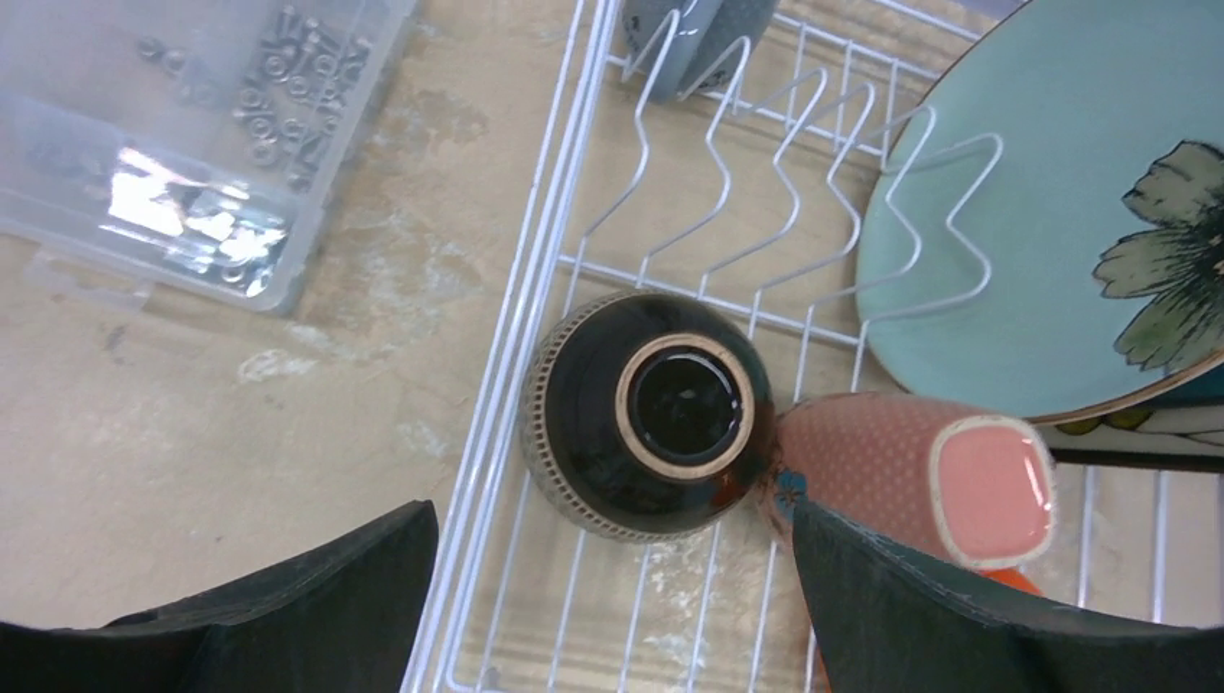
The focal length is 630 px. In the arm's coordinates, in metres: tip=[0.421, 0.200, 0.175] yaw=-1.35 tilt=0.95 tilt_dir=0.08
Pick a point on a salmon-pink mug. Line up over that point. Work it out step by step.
Salmon-pink mug: at (933, 468)
Where the gripper would land: (565, 498)
Offset right in the image ≈ 0.115 m
Offset up in the image ≈ 0.009 m
Image right, in the arm's axes = (cos(yaw), sin(yaw)) = (cos(-1.35), sin(-1.35)) = (0.219, -0.976)
Image up, in the arm's axes = (-sin(yaw), cos(yaw)) = (0.976, 0.219)
Move = offset right × image right + offset up × image up = 0.115 × (0.219, -0.976) + 0.009 × (0.976, 0.219) = (0.034, -0.110) m
New position = tip + move = (0.421, 0.200) + (0.034, -0.110) = (0.455, 0.090) m
Length of the move = √(0.034² + (-0.110)²) = 0.115 m
Lined up before the move (within 0.02 m)? 0.115 ≥ 0.02, so no
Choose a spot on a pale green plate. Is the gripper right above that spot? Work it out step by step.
Pale green plate: at (1090, 80)
Where the gripper would land: (565, 498)
Offset right in the image ≈ 0.212 m
Offset up in the image ≈ 0.168 m
Image right, in the arm's axes = (cos(yaw), sin(yaw)) = (cos(-1.35), sin(-1.35)) = (0.219, -0.976)
Image up, in the arm's axes = (-sin(yaw), cos(yaw)) = (0.976, 0.219)
Move = offset right × image right + offset up × image up = 0.212 × (0.219, -0.976) + 0.168 × (0.976, 0.219) = (0.210, -0.170) m
New position = tip + move = (0.421, 0.200) + (0.210, -0.170) = (0.631, 0.030) m
Length of the move = √(0.210² + (-0.170)²) = 0.270 m
Lined up (within 0.02 m)? 0.270 ≥ 0.02, so no
